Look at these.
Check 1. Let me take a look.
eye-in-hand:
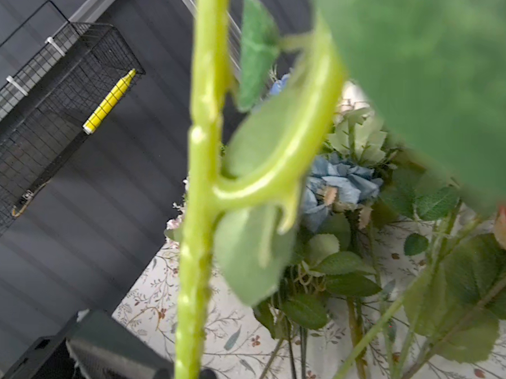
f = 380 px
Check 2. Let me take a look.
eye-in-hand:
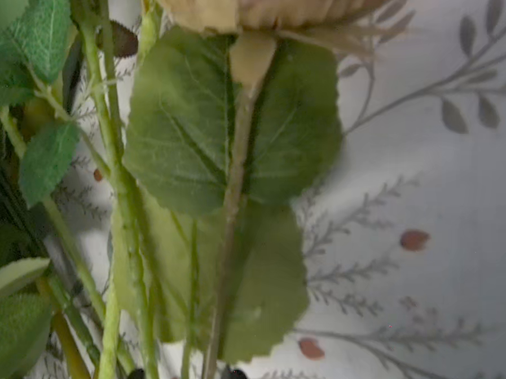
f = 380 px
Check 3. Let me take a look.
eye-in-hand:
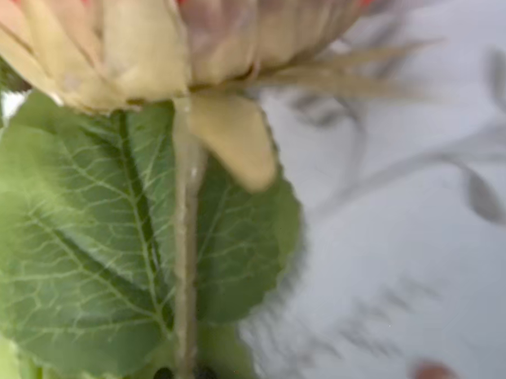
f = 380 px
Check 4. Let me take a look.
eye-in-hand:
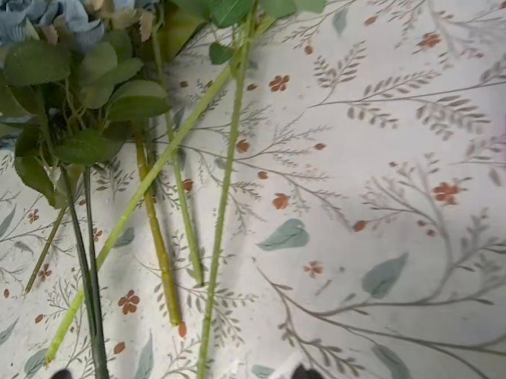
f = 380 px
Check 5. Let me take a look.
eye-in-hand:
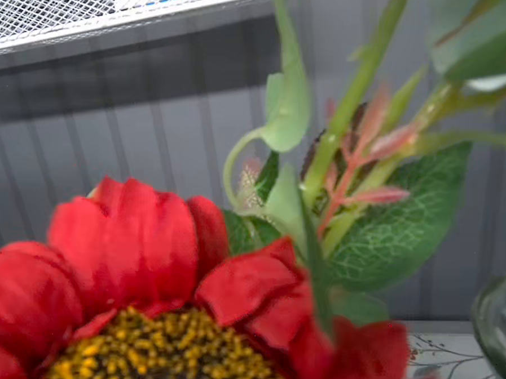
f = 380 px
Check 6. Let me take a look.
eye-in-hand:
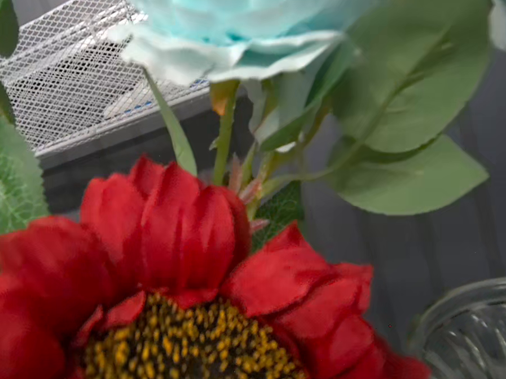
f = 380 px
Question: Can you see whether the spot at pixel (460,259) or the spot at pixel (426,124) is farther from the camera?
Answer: The spot at pixel (460,259) is farther.

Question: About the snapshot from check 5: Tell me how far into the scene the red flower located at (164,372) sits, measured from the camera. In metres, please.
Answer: Its depth is about 0.074 metres.

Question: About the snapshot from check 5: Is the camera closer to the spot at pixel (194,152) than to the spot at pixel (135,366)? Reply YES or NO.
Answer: NO

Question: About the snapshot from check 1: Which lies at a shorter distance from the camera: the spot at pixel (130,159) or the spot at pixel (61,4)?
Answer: The spot at pixel (61,4), by the look of it.

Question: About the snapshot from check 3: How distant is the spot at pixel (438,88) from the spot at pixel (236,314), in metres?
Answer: That's roughly 0.060 metres.

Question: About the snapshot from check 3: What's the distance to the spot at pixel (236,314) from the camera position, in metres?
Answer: 0.087 metres, roughly.

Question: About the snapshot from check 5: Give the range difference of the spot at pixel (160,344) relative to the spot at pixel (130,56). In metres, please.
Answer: Looks like -0.320 metres.

